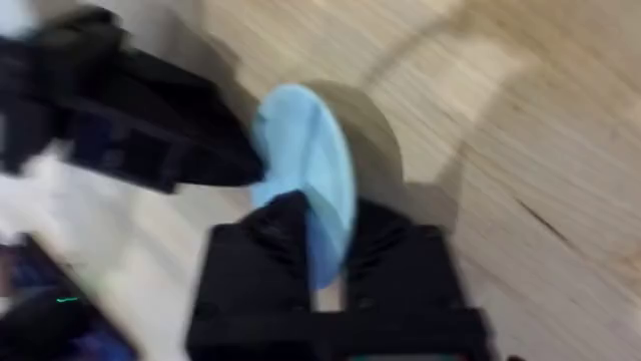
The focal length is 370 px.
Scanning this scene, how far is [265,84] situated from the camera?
23.1cm

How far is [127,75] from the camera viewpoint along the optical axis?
19.6 cm

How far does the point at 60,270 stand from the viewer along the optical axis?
16.25 inches

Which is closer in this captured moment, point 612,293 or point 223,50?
point 612,293

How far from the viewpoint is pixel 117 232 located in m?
0.348

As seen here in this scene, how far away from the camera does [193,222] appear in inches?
11.71

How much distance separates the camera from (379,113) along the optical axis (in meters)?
0.205

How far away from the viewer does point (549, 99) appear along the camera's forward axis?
0.168 metres

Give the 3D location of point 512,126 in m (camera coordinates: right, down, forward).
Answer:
(0.091, -0.024, 0.178)

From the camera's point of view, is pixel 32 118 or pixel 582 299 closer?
pixel 32 118

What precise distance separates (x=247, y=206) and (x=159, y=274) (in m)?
0.138

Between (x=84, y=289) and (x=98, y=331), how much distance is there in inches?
1.92

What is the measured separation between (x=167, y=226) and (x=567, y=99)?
0.296 m

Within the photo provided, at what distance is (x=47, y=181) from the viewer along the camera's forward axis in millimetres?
376

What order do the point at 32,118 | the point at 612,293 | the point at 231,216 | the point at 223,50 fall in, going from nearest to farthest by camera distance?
the point at 32,118 < the point at 612,293 < the point at 223,50 < the point at 231,216

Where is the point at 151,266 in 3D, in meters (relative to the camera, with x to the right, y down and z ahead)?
(-0.161, 0.085, 0.340)

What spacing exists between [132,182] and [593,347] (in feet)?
0.824

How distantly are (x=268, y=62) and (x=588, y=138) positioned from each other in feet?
0.569

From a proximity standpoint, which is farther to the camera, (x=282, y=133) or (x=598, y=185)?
(x=282, y=133)

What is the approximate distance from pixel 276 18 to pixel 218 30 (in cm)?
4.4

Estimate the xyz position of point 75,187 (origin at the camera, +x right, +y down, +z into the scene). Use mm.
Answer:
(-244, 11, 358)

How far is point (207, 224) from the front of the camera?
291 mm

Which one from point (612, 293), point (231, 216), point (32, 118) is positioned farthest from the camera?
point (231, 216)
